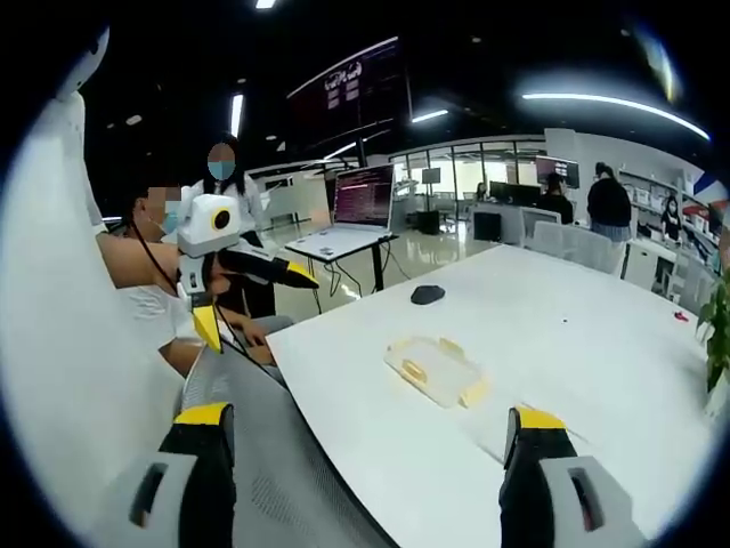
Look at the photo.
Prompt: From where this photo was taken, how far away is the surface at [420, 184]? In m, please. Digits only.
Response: 4.94

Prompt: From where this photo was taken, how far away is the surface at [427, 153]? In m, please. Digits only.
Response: 4.97

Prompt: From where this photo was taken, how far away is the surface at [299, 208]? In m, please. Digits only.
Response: 4.89

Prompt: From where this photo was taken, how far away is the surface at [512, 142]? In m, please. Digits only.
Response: 3.70

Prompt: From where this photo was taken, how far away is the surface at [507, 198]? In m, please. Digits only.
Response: 3.69

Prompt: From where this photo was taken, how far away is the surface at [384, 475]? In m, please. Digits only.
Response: 0.23

